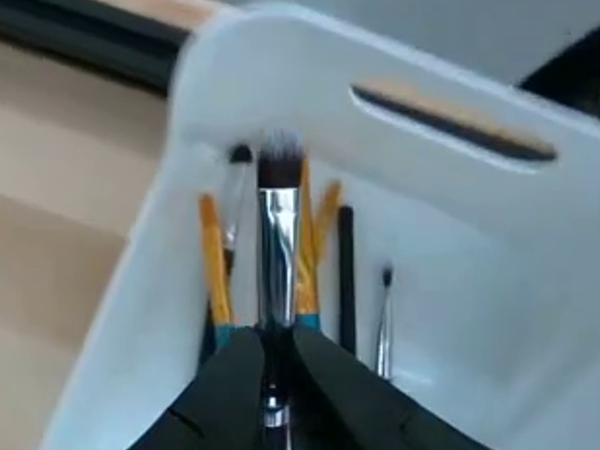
what depth is the thin brush @ (276, 229) at
Options: 3.8 inches | 7.6 inches
3.8 inches
From where this photo was taken, how far away is the spot at (218, 225)?
Options: 8.6 inches | 13.3 inches
8.6 inches
If you measured straight from the thin brush @ (276, 229) to the spot at (237, 20) with a ruler, what would you get?
Options: 1.1 inches | 0.7 inches | 2.9 inches | 1.8 inches
2.9 inches
The spot at (90, 233) or the spot at (311, 117): which one is nearer the camera?
Options: the spot at (90, 233) | the spot at (311, 117)
the spot at (311, 117)
need distance the spot at (80, 57) to the spot at (389, 338)
Options: 5.8 inches | 1.5 inches | 11.3 inches | 3.0 inches
5.8 inches
Does the gap between the lens and the spot at (237, 20) exceed 3 inches?
Options: Yes | No
Yes
